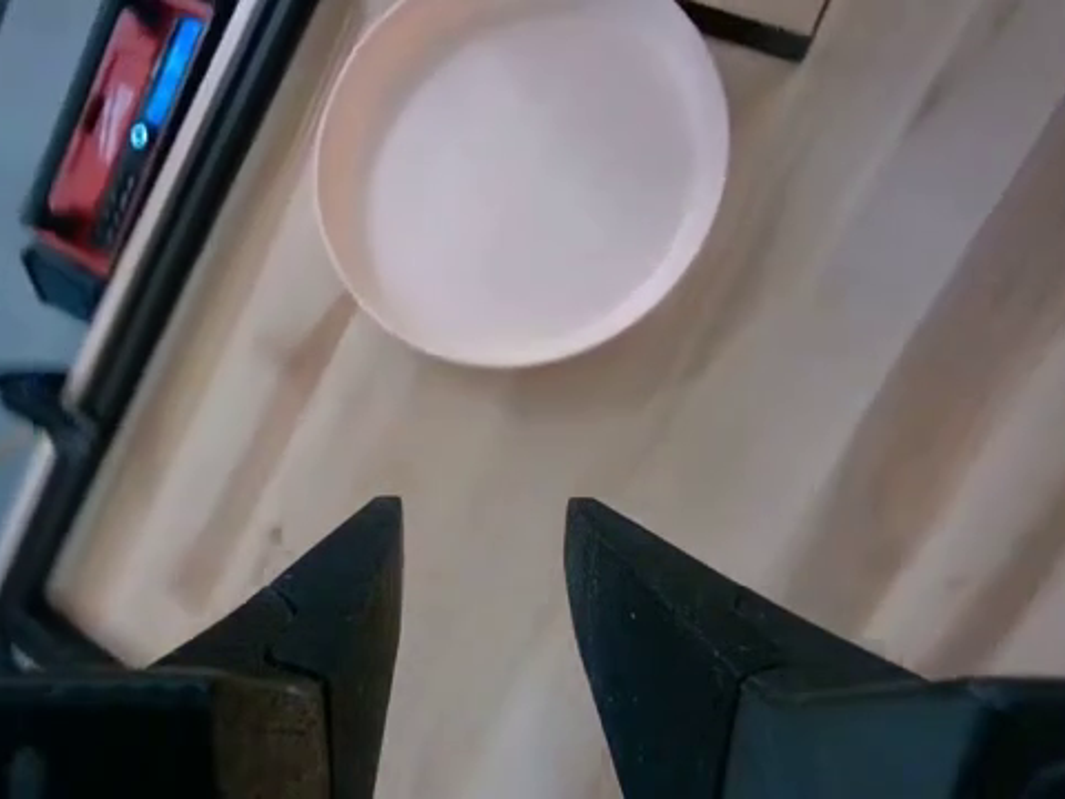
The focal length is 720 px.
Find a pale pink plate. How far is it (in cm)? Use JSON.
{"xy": [524, 172], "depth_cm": 33.7}
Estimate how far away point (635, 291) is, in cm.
31.9
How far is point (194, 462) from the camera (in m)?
0.39
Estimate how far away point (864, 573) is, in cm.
29.6
